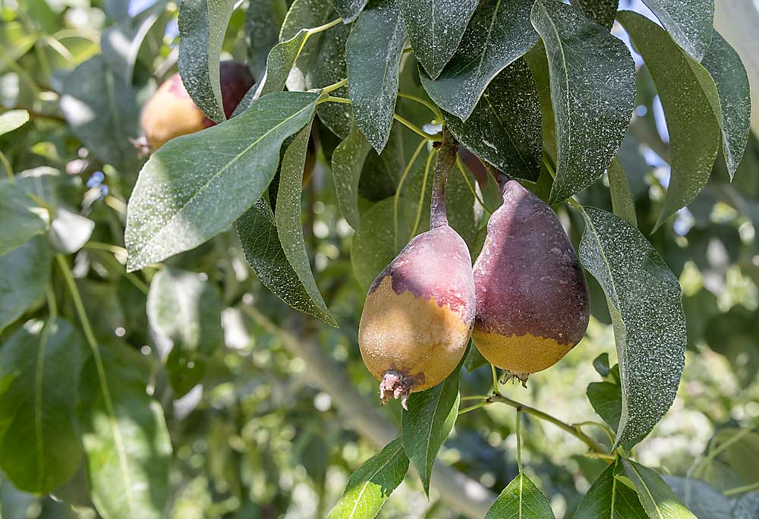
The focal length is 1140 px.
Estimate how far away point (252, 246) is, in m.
0.468
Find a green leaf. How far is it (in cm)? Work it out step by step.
Location: (637, 319)
Endpoints: (616, 216), (657, 421)
Apparent span = sqrt((657 - 616)^2 + (421 - 216)^2) = 209 px
Physical span ≈ 8.0 cm
Depth = focal length * physical span / apparent span = 1140 * 8.0 / 209 = 43.6 cm
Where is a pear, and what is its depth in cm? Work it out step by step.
Location: (420, 305)
Endpoints: (404, 407), (454, 148)
Apparent span = sqrt((454 - 404)^2 + (407 - 148)^2) = 264 px
Physical span ≈ 9.8 cm
Depth = focal length * physical span / apparent span = 1140 * 9.8 / 264 = 42.3 cm
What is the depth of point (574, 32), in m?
0.454
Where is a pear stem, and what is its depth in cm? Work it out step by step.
Location: (442, 179)
Endpoints: (435, 228), (447, 128)
Apparent span = sqrt((447 - 435)^2 + (228 - 128)^2) = 101 px
Physical span ≈ 4.1 cm
Depth = focal length * physical span / apparent span = 1140 * 4.1 / 101 = 46.3 cm
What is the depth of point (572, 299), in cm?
42.9
